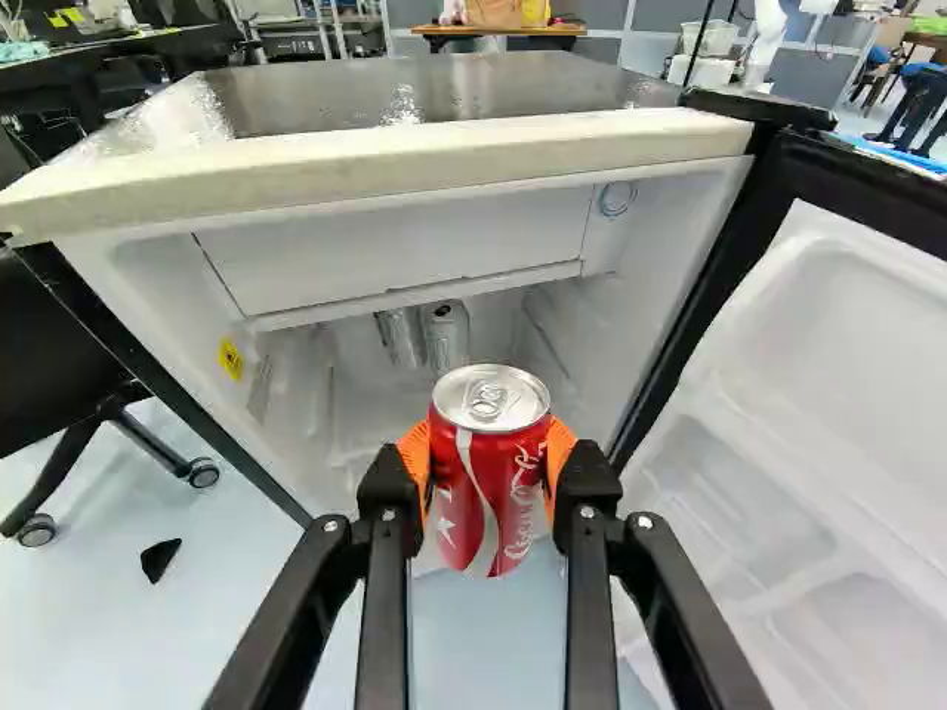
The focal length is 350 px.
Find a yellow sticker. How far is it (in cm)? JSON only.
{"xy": [233, 358], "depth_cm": 28.3}
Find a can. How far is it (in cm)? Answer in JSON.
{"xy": [491, 482], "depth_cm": 15.4}
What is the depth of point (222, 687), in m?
0.078
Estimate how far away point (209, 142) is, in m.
0.193
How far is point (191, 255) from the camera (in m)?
0.219
